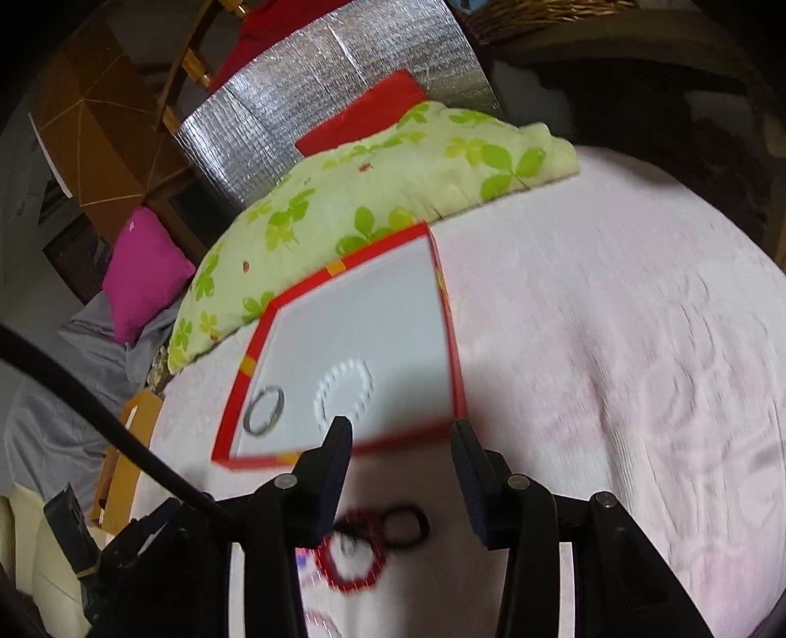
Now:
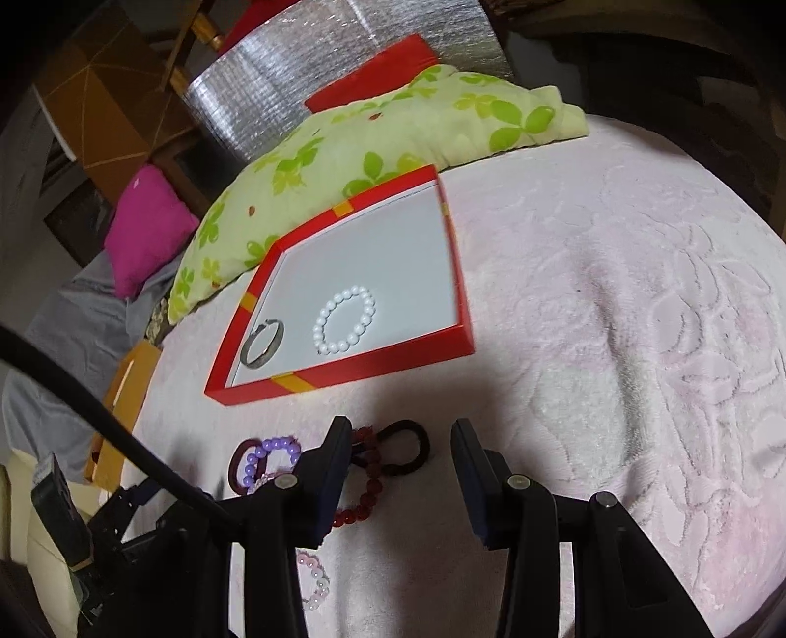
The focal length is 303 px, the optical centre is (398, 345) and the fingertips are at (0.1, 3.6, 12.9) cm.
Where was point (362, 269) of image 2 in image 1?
[358, 335]
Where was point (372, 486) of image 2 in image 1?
[376, 559]
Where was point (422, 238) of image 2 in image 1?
[416, 306]
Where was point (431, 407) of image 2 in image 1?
[430, 487]
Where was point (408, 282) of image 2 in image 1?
[404, 357]
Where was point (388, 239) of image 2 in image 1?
[382, 305]
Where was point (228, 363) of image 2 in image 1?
[232, 430]
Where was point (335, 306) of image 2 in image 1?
[333, 380]
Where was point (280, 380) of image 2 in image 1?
[283, 456]
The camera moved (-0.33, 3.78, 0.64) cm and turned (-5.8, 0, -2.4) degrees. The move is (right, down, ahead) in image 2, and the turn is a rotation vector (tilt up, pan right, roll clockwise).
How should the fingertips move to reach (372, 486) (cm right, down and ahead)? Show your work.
Same point in image 1: (376, 559)
Lens distortion: too large to triangulate
Depth by eye ~ 16.1 cm
Right of the camera ~ -1.5 cm
Down from the camera ~ 8.2 cm
From the fingertips = (right, down, depth) - fingertips = (-1.5, 8.2, 16.1) - (0.1, 3.6, 12.9) = (-1.6, 4.6, 3.2) cm
Between the fingers? no
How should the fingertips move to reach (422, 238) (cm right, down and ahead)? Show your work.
Same point in image 1: (416, 306)
Lens distortion: too large to triangulate
Depth by eye ~ 28.4 cm
Right of the camera ~ 2.4 cm
Down from the camera ~ -10.5 cm
From the fingertips = (right, down, depth) - fingertips = (2.4, -10.5, 28.4) - (0.1, 3.6, 12.9) = (2.3, -14.1, 15.5) cm
Between the fingers? no
